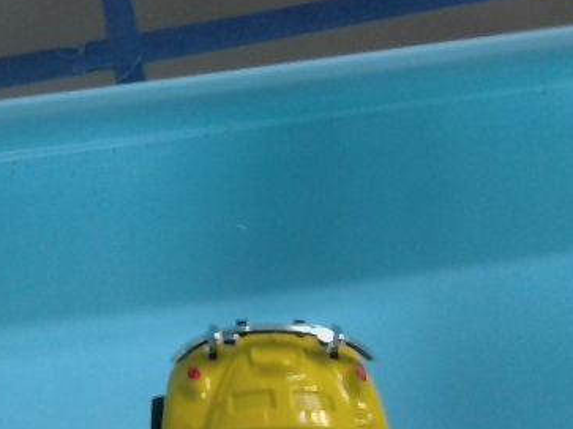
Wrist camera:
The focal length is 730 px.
Which of the two, pixel column 224, row 355 or pixel column 284, row 220, is further from the camera?
(A) pixel column 284, row 220
(B) pixel column 224, row 355
-> A
Pixel column 419, row 144 closer than 50 cm to the lens?
(A) Yes
(B) No
-> A
How far from the camera would you say pixel column 133, row 380 is?
(A) 42 cm
(B) 26 cm
-> B
Guess how far pixel column 218, row 123 is from the lens.
(A) 54 cm
(B) 25 cm
-> B
please estimate depth for pixel column 351, row 300
(A) 16 cm
(B) 27 cm
-> B
